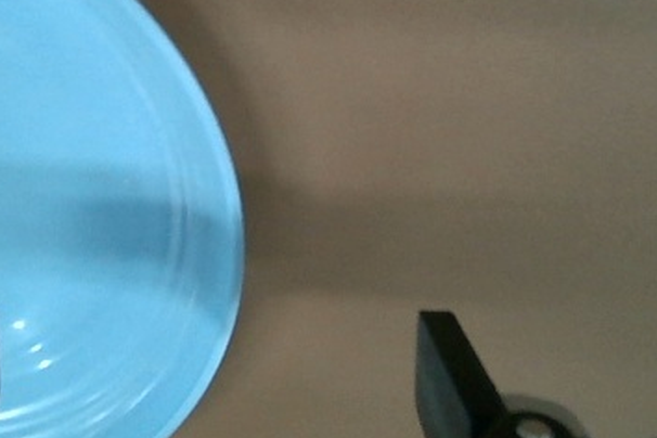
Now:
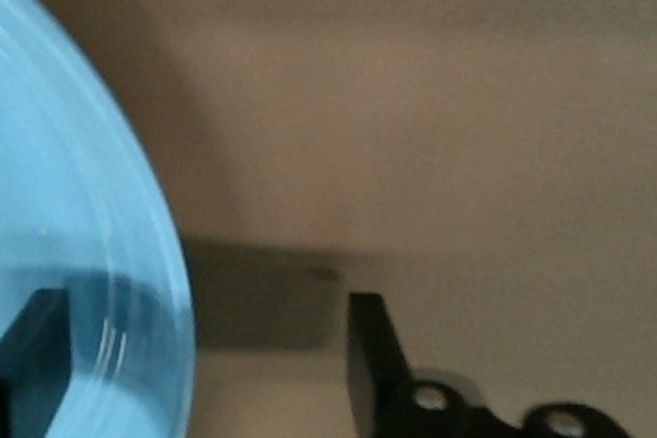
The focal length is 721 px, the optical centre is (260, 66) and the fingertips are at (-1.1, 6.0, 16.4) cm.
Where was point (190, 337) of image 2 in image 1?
[242, 253]
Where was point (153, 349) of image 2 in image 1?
[211, 265]
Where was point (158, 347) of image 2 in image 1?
[216, 263]
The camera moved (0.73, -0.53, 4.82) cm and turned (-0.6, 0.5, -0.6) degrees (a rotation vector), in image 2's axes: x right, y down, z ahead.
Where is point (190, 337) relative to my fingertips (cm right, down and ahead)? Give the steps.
In image 1: (242, 253)
Lens distortion: small
With the camera's turn undone = (242, 253) rotated by (0.6, -0.5, 0.6) degrees = (234, 245)
Parallax in y = 245 - 337 = -92 px
Pixels from centre = 245 - 66 = 179 px
Depth = (focal length * move down - pixels from centre * move ahead) / parallax = (721 * (-0.53) - 179 * 4.82) / (-92) = (-382.13 - 862.78) / (-92) = -1244.91 / (-92) = 13.5 cm
Right of the camera = (x - centre x) * depth / focal length = (190 - 260) * 13.5 / 721 = -1.3 cm
Down from the camera = (y - centre y) * depth / focal length = (337 - 66) * 13.5 / 721 = 5.1 cm
From the fingertips = (right, down, depth) - fingertips = (-1.3, 5.1, 13.5) - (-1.1, 6.0, 16.4) = (-0.2, -0.9, -2.9) cm
Between the fingers? maybe
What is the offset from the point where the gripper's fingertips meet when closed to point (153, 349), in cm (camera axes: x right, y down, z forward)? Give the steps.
In image 1: (211, 265)
Lens distortion: small
With the camera's turn undone = (211, 265) rotated by (0.6, -0.5, 0.6) degrees = (203, 256)
Parallax in y = 256 - 349 = -93 px
Pixels from centre = 256 - 66 = 190 px
Depth = (focal length * move down - pixels from centre * move ahead) / parallax = (721 * (-0.53) - 190 * 4.82) / (-93) = (-382.13 - 915.8) / (-93) = -1297.93 / (-93) = 14.0 cm
Right of the camera = (x - centre x) * depth / focal length = (153 - 260) * 14.0 / 721 = -2.1 cm
Down from the camera = (y - centre y) * depth / focal length = (349 - 66) * 14.0 / 721 = 5.5 cm
From the fingertips = (right, down, depth) - fingertips = (-2.1, 5.5, 14.0) - (-1.1, 6.0, 16.4) = (-1.0, -0.5, -2.4) cm
Between the fingers? yes
